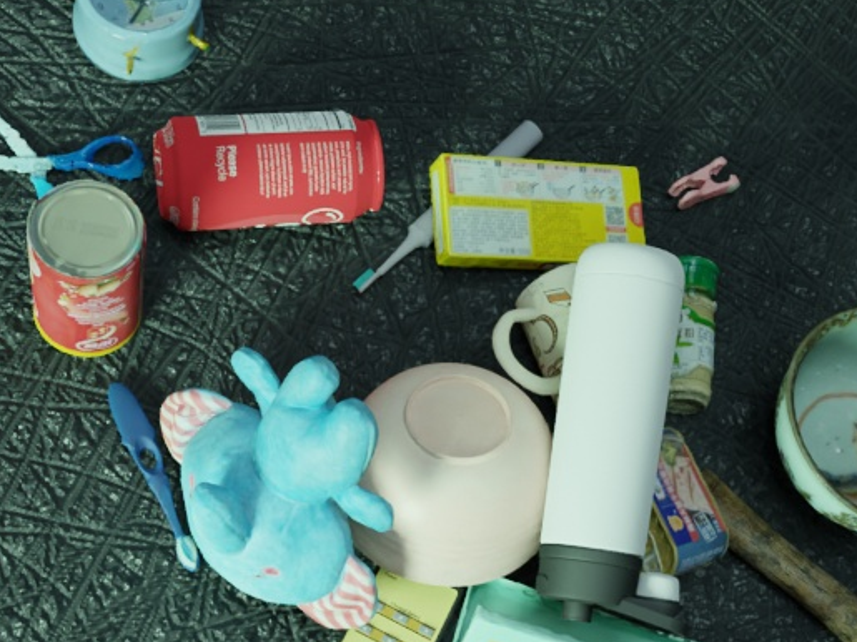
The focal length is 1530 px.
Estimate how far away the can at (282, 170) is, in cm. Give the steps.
Edges: (152, 171), (383, 163)
True size parallel to the image plane ≈ 15.4 cm
Size in the image = √((383 - 152)² + (171 - 163)²) = 231 px
Distance = focal length · true size / size in the image = 1530 · 15.4 / 231 = 102.0 cm
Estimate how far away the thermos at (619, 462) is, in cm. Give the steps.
Edges: (614, 243), (611, 614)
True size parallel to the image plane ≈ 22.9 cm
Size in the image = √((614 - 611)² + (614 - 243)²) = 371 px
Distance = focal length · true size / size in the image = 1530 · 22.9 / 371 = 94.4 cm
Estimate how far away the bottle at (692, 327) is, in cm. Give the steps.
Edges: (702, 257), (688, 414)
True size parallel to the image plane ≈ 11.2 cm
Size in the image = √((702 - 688)² + (414 - 257)²) = 158 px
Distance = focal length · true size / size in the image = 1530 · 11.2 / 158 = 108.5 cm
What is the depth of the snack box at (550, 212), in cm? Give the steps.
Edges: (430, 209), (643, 216)
True size parallel to the image plane ≈ 15.0 cm
Size in the image = √((643 - 430)² + (216 - 209)²) = 213 px
Distance = focal length · true size / size in the image = 1530 · 15.0 / 213 = 107.7 cm
